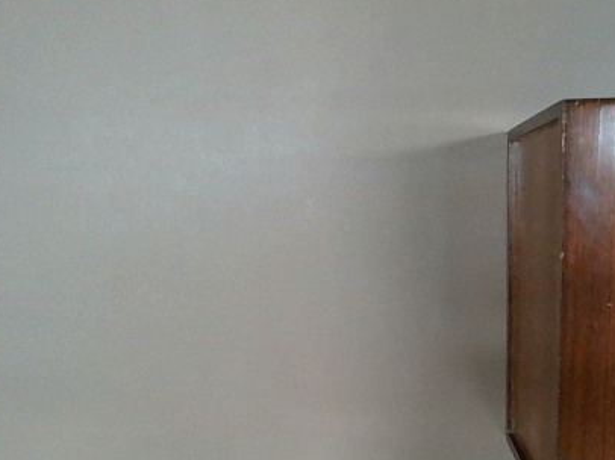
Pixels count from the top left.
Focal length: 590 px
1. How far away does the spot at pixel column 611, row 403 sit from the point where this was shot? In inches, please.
16.5 in
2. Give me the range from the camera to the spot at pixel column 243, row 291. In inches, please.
26.6 in
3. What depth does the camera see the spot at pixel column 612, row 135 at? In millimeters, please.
410 mm
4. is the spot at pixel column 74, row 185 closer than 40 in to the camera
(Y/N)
Y
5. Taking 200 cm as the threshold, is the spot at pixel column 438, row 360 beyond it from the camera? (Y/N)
N
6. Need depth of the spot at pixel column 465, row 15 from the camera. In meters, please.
0.625 m
